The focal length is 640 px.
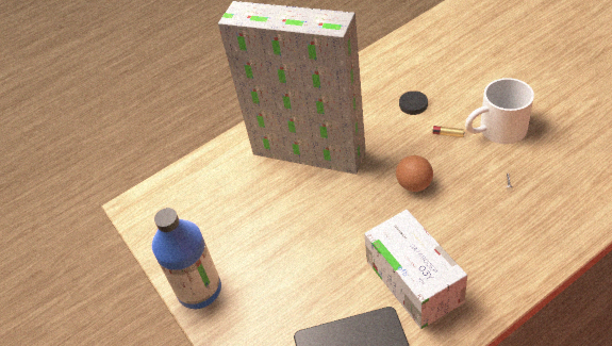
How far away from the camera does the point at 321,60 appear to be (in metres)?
0.888

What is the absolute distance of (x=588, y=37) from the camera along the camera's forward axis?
120.5cm

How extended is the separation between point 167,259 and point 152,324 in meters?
1.084

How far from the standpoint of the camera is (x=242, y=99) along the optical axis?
1.010m

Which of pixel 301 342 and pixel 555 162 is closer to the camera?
pixel 301 342

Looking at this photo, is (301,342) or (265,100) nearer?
(301,342)

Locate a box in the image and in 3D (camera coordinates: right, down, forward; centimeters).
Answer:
(297,82), at (-1.3, -13.3, 93.8)

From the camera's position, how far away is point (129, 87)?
8.329 feet

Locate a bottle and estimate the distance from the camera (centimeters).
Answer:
(185, 260), 84.0 centimeters

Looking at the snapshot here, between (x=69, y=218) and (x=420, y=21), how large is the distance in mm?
1404

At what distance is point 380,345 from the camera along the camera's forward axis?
2.814 ft

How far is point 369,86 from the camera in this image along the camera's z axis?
1191mm

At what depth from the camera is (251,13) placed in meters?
0.904

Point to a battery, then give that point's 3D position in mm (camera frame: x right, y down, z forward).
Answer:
(448,131), at (236, -70, 1080)

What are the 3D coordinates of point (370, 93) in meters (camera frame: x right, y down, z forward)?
(0.118, -0.147, 1.179)

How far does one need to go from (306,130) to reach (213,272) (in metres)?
0.268

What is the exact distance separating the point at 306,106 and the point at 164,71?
5.689 feet

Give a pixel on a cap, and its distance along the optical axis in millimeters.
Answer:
(413, 102), 1133 millimeters

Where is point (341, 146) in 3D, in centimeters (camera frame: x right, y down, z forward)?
(5.5, -4.2, 101.6)

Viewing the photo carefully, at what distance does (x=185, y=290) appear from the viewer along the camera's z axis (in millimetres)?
890
